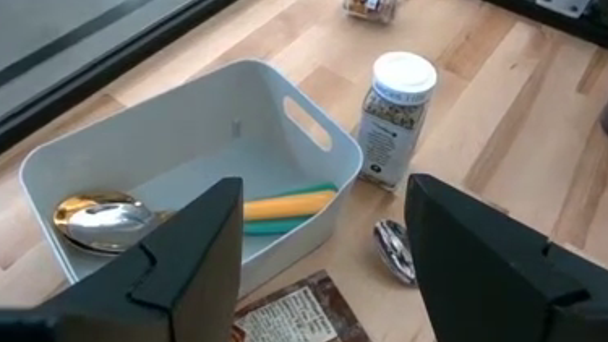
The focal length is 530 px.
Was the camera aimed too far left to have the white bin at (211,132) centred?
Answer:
No.
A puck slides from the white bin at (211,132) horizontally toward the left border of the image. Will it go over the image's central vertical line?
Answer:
No.
